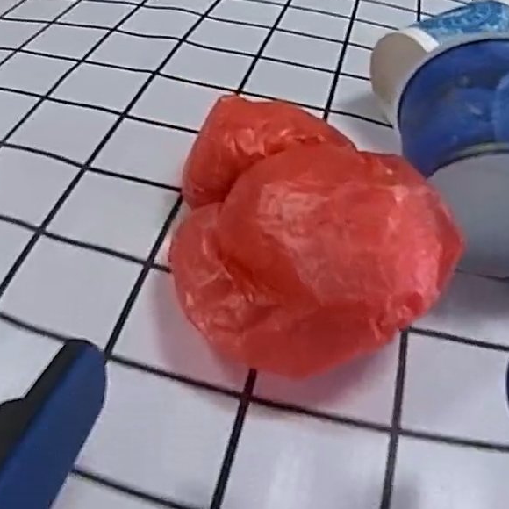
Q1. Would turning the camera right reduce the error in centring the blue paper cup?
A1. Yes

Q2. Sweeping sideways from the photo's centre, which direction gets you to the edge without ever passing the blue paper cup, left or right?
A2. Left

